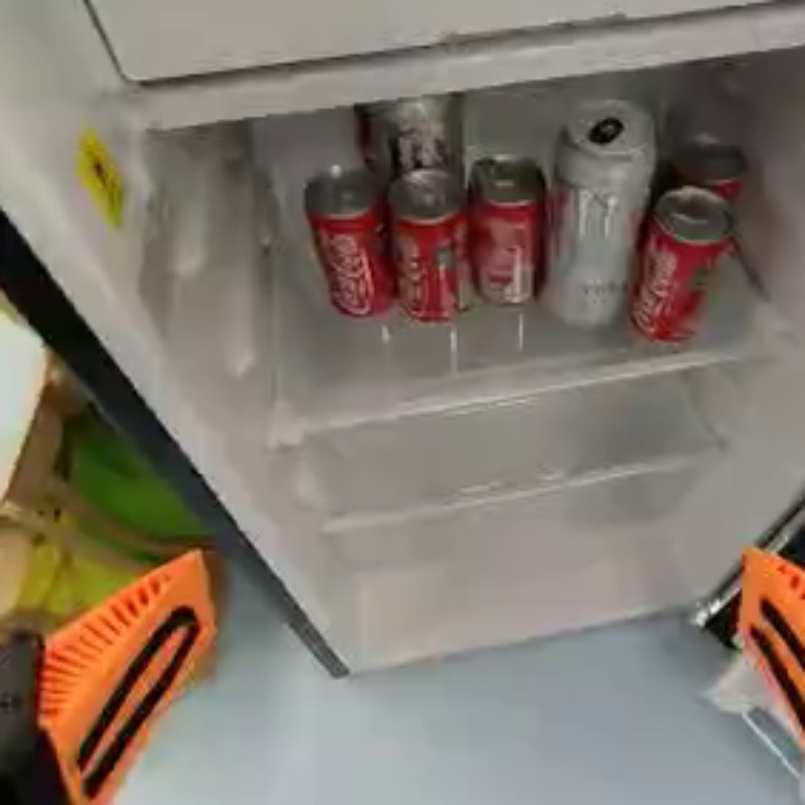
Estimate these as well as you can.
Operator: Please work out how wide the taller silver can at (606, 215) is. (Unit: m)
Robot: ~0.062 m
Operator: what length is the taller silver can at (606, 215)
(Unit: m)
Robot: ~0.158 m
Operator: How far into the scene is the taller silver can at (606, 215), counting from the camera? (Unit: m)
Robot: ~0.440 m
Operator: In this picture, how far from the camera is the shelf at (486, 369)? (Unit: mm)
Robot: ~492 mm
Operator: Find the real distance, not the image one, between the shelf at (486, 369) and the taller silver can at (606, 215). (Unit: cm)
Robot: ~13.3 cm
